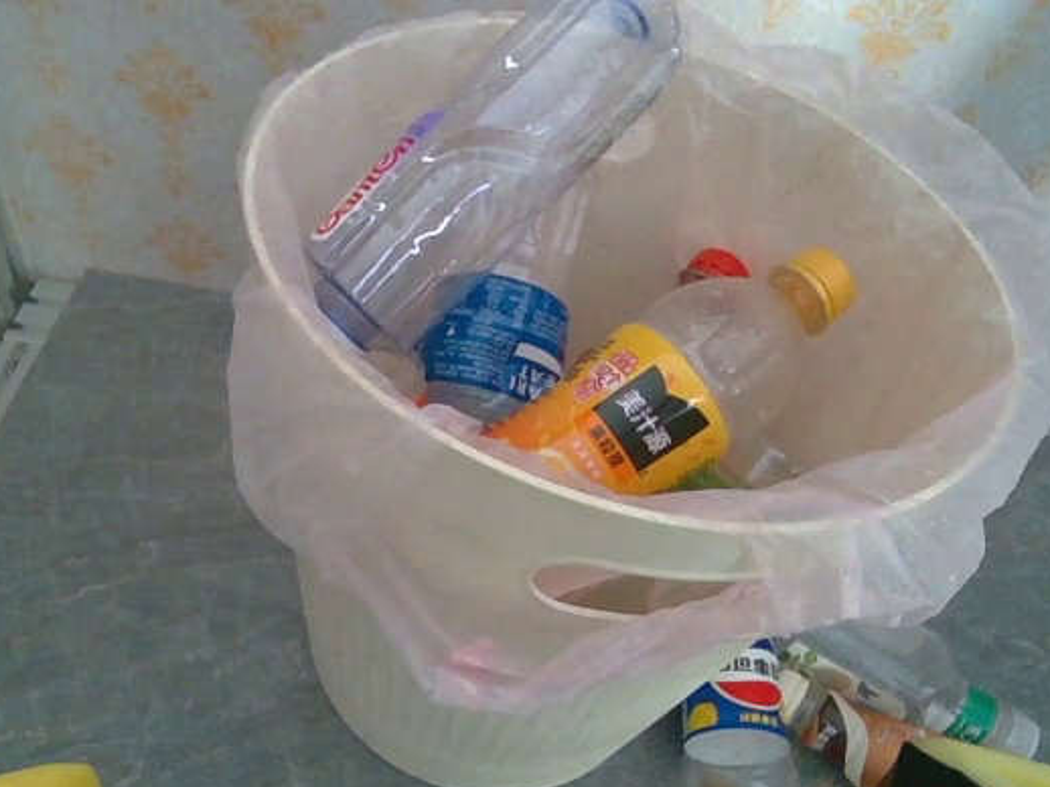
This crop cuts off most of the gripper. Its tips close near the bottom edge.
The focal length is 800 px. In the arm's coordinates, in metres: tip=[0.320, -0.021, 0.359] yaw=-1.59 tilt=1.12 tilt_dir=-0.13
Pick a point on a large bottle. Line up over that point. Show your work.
Large bottle: pixel (473, 163)
Where the gripper would land: below the picture
Gap right in the picture ≈ 0.009 m
Gap up in the picture ≈ 0.253 m
Picture right, in the arm's axes = (cos(yaw), sin(yaw)) = (cos(-1.59), sin(-1.59)) = (-0.019, -1.000)
Picture up, in the arm's axes = (-sin(yaw), cos(yaw)) = (1.000, -0.019)
Move = gap right * picture right + gap up * picture up = 0.009 * (-0.019, -1.000) + 0.253 * (1.000, -0.019) = (0.253, -0.014) m
Goal = tip + move = (0.320, -0.021) + (0.253, -0.014) = (0.573, -0.035) m
Distance to move = sqrt(0.253^2 + (-0.014)^2) = 0.253 m
Lined up already (within 0.02 m)? 0.253 >= 0.02, so no
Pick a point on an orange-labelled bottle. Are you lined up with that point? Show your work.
Orange-labelled bottle: pixel (655, 406)
Where the gripper would land: below the picture
Gap right in the picture ≈ 0.080 m
Gap up in the picture ≈ 0.164 m
Picture right, in the arm's axes = (cos(yaw), sin(yaw)) = (cos(-1.59), sin(-1.59)) = (-0.019, -1.000)
Picture up, in the arm's axes = (-sin(yaw), cos(yaw)) = (1.000, -0.019)
Move = gap right * picture right + gap up * picture up = 0.080 * (-0.019, -1.000) + 0.164 * (1.000, -0.019) = (0.162, -0.083) m
Goal = tip + move = (0.320, -0.021) + (0.162, -0.083) = (0.482, -0.104) m
Distance to move = sqrt(0.162^2 + (-0.083)^2) = 0.182 m
Lined up (within 0.02 m)? 0.182 >= 0.02, so no
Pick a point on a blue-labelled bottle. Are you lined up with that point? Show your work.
Blue-labelled bottle: pixel (493, 345)
Where the gripper would land: below the picture
Gap right in the picture ≈ 0.028 m
Gap up in the picture ≈ 0.212 m
Picture right, in the arm's axes = (cos(yaw), sin(yaw)) = (cos(-1.59), sin(-1.59)) = (-0.019, -1.000)
Picture up, in the arm's axes = (-sin(yaw), cos(yaw)) = (1.000, -0.019)
Move = gap right * picture right + gap up * picture up = 0.028 * (-0.019, -1.000) + 0.212 * (1.000, -0.019) = (0.211, -0.032) m
Goal = tip + move = (0.320, -0.021) + (0.211, -0.032) = (0.531, -0.053) m
Distance to move = sqrt(0.211^2 + (-0.032)^2) = 0.213 m
Lined up (within 0.02 m)? 0.213 >= 0.02, so no
